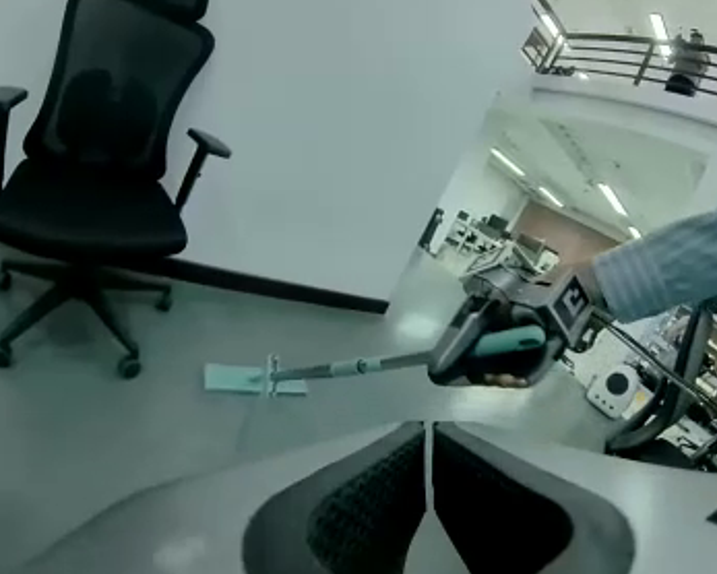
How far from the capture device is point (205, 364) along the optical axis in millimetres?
1073

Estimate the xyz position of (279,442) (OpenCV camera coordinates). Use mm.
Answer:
(-253, 478, 926)

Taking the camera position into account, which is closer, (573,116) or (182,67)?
(182,67)

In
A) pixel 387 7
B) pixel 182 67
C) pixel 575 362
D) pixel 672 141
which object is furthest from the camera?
pixel 575 362

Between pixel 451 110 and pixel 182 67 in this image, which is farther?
pixel 451 110

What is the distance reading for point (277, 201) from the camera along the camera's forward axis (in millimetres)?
1395

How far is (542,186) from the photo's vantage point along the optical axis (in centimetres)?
501.2

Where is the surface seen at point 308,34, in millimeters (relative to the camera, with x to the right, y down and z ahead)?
(-237, -987, 1040)

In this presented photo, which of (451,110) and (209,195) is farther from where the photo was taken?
(451,110)

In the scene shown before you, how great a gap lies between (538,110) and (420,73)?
2.671 metres

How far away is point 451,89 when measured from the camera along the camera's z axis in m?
1.364

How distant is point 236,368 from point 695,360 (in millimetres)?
1591

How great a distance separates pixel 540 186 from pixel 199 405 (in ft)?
19.817

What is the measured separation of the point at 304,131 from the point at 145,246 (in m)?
0.819

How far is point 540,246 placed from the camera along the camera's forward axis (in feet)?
16.876

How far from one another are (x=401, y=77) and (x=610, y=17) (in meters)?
5.754

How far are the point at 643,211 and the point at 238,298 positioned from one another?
6.015 metres

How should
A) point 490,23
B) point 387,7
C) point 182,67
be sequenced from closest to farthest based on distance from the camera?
point 182,67, point 387,7, point 490,23

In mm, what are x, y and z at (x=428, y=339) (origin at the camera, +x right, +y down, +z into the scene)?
(459, 355, 2023)

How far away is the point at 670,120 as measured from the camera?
167.6cm

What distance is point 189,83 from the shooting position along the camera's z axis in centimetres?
96.4

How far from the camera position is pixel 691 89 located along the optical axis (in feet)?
5.308

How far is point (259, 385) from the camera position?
1.104 meters
